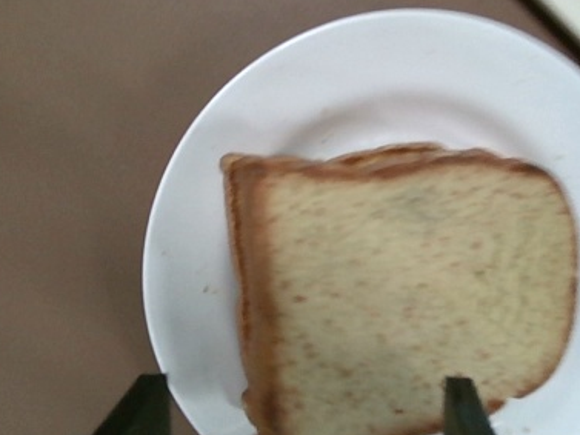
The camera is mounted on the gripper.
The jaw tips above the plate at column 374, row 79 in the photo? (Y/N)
N

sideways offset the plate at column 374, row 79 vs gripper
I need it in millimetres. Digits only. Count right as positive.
22

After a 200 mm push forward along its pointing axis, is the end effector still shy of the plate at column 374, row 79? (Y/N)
N

